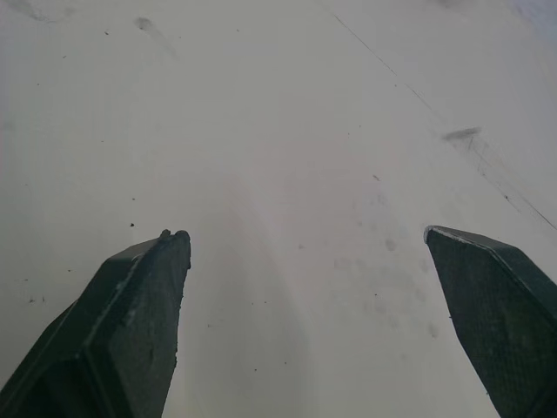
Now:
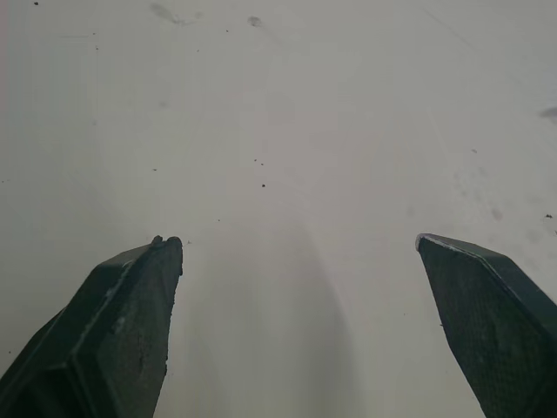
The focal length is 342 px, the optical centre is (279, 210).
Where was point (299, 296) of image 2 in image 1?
hidden
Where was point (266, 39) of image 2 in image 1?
[153, 51]
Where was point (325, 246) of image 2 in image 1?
[192, 296]
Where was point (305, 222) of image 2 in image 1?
hidden
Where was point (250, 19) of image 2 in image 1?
[136, 26]
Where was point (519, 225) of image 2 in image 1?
[402, 259]
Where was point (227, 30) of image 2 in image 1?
[105, 38]
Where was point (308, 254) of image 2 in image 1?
hidden
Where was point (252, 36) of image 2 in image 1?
[136, 46]
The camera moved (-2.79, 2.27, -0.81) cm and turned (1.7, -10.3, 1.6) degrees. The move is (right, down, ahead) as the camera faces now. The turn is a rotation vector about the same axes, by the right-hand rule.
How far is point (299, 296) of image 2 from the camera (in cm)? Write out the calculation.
In image 1: hidden, so can't triangulate
Depth ≈ 12.9 cm
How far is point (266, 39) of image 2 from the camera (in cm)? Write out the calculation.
In image 1: (153, 51)
Lens distortion: small
Corrected for the turn = (153, 51) rotated by (-1.7, 10.3, -1.6) degrees = (216, 73)
Shift in x = 216 - 266 = -50 px
Pixels from centre = 216 - 279 = -63 px
Depth = (focal length * move right - pixels from centre * move ahead) / shift = (342 * (-2.79) - (-63) * (-0.81)) / (-50) = (-954.18 - 51.03) / (-50) = -1005.21 / (-50) = 20.1 cm
